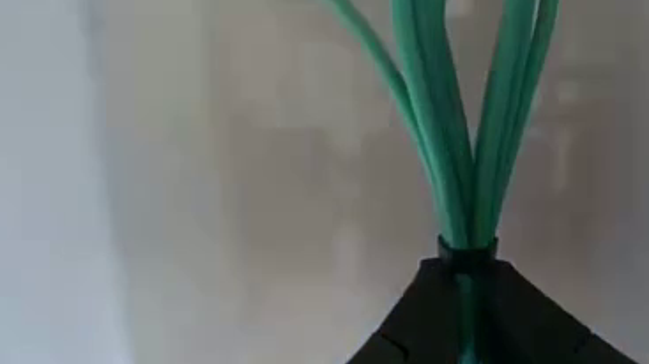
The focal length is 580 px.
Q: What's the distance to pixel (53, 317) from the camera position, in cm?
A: 15.5
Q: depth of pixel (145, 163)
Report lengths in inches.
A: 5.6
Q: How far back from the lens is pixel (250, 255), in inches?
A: 5.6
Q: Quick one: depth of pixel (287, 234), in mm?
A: 139
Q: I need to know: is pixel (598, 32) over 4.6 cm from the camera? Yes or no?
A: Yes.
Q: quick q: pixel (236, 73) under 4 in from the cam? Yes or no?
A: No.
